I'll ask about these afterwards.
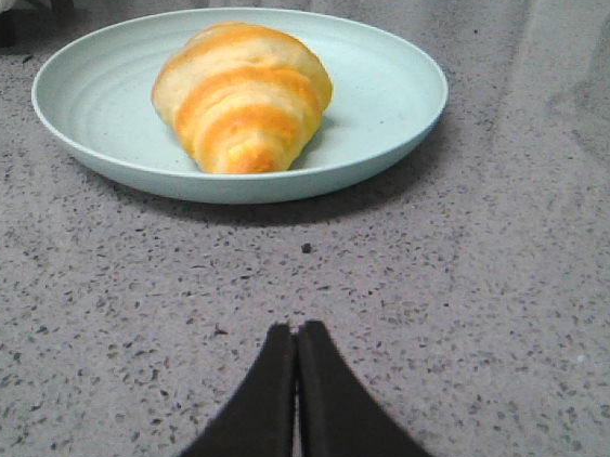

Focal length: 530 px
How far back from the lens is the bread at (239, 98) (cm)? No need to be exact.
Roughly 22 cm.
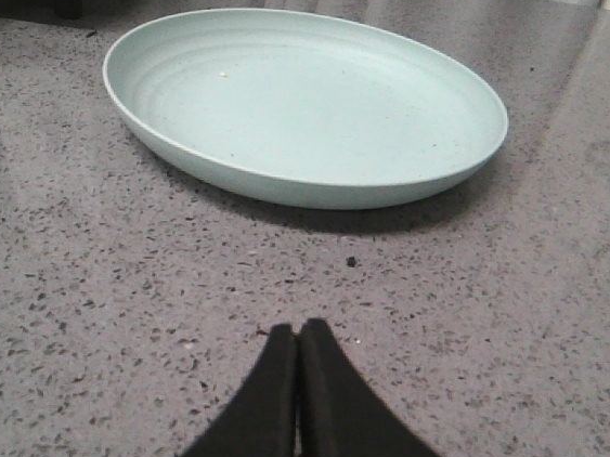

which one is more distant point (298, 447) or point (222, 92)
Point (222, 92).
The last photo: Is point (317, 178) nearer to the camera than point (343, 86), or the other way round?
Point (317, 178).
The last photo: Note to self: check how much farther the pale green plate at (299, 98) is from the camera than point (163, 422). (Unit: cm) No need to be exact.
Roughly 16 cm.
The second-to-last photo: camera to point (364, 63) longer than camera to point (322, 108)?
Yes.
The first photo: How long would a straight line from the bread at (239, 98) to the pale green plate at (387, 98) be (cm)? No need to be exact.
Roughly 11 cm.
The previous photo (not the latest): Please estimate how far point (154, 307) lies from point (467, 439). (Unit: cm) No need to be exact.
Roughly 10 cm.
